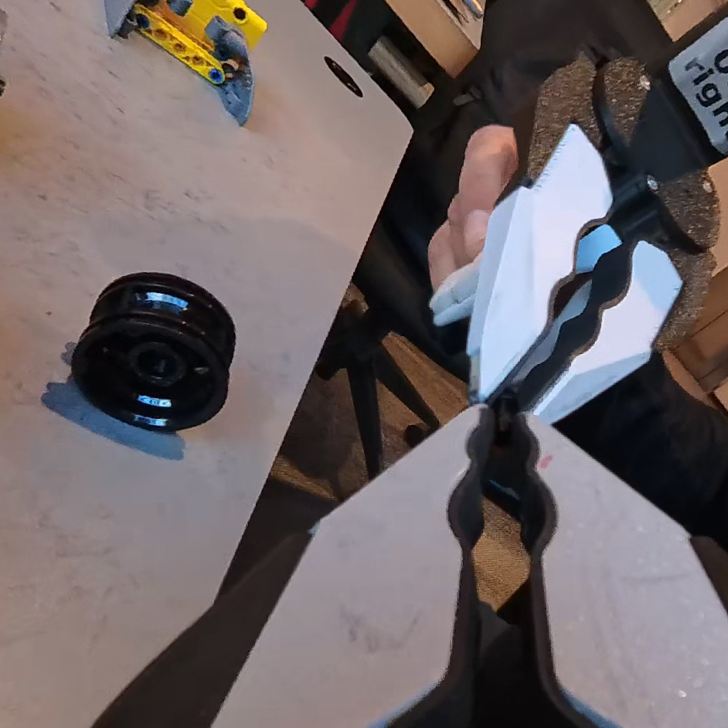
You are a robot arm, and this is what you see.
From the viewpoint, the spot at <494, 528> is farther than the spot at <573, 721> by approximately 154.7 centimeters.
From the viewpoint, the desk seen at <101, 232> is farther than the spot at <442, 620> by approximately 13.2 centimeters.
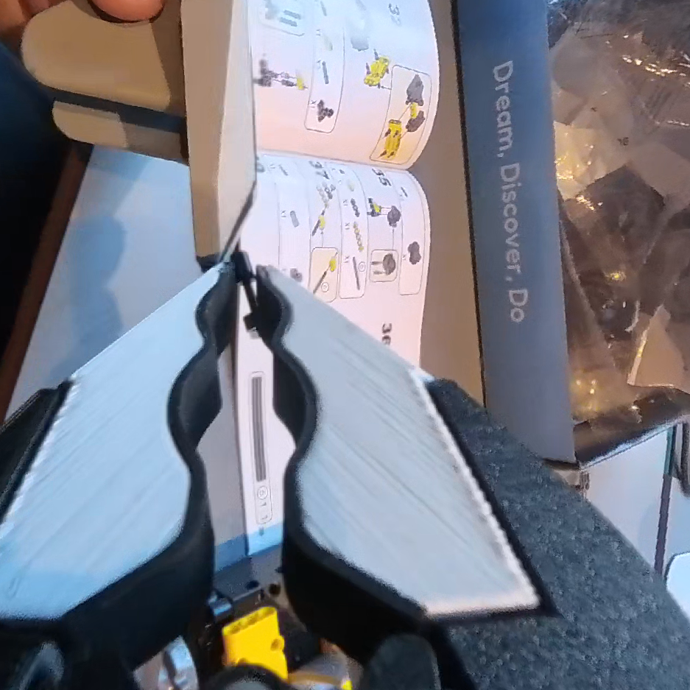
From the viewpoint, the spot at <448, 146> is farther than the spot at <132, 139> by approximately 20.5 centimeters.
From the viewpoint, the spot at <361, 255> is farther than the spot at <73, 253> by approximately 9.2 centimeters.
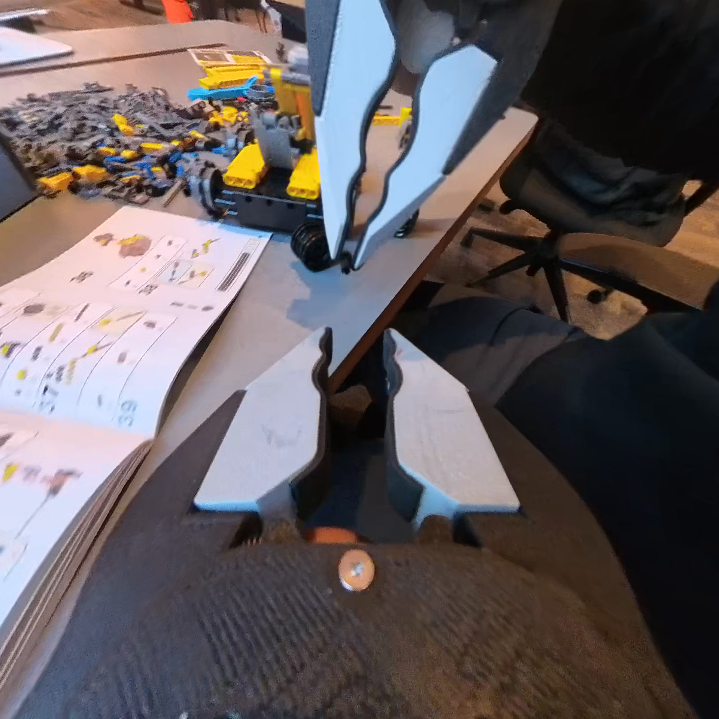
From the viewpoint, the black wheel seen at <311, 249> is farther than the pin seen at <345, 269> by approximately 4.4 centimeters.
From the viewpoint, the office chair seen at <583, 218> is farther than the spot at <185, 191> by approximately 58.2 centimeters.
